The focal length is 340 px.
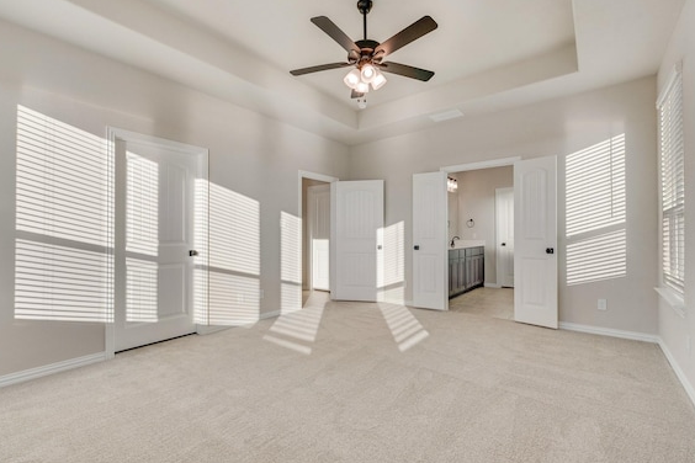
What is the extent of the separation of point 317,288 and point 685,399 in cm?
571

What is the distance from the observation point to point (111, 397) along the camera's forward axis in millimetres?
2312

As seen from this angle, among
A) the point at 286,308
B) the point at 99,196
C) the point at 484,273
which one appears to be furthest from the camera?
the point at 484,273

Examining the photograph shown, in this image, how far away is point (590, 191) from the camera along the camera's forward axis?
3.94 metres

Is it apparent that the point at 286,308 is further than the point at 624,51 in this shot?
Yes

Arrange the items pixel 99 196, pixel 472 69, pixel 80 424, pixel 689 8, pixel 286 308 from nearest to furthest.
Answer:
pixel 80 424 < pixel 689 8 < pixel 99 196 < pixel 472 69 < pixel 286 308

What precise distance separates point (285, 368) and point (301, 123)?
3.47 metres

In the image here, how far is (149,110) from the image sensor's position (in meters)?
3.43

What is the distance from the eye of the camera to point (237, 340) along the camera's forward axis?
3608mm

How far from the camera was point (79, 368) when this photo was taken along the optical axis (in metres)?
2.83

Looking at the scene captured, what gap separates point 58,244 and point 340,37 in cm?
285

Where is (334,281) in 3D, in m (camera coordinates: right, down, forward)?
(-0.23, 0.87, 5.85)

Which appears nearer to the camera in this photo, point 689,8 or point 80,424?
point 80,424

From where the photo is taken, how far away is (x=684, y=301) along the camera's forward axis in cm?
258

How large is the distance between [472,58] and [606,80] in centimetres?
141

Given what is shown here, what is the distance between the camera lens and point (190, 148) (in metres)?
3.76

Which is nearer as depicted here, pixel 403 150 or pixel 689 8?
pixel 689 8

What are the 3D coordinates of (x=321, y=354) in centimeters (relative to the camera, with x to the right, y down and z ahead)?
(-26, 116, 318)

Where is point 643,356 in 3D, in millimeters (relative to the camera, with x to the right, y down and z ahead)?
(2678, 1135, 3133)

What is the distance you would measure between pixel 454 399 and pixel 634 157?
10.9ft

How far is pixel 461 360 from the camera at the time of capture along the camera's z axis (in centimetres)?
303

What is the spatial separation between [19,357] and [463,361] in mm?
3624

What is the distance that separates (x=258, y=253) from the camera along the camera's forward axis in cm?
451
